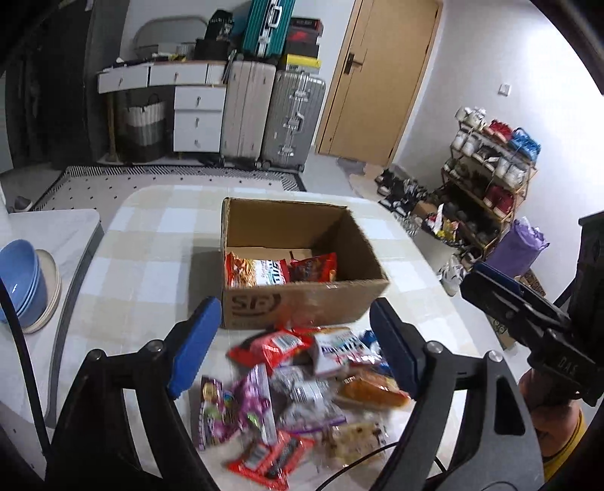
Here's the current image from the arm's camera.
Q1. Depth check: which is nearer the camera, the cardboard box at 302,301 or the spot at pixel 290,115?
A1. The cardboard box at 302,301 is closer.

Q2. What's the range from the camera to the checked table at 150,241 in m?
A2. I'd say 0.358 m.

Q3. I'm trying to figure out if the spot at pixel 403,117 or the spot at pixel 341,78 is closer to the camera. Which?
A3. The spot at pixel 341,78.

